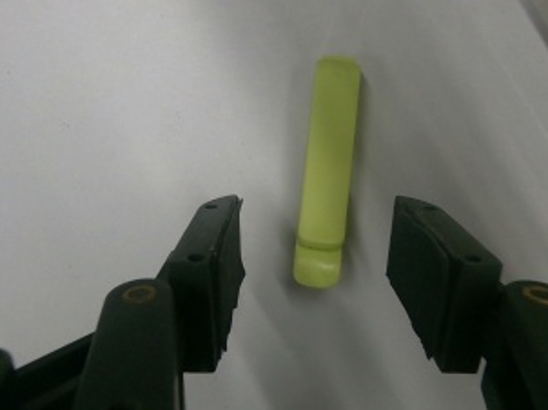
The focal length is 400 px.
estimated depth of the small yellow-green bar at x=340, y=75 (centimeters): 11.2
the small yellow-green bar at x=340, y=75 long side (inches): 2.6
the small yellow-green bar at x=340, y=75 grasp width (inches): 0.5
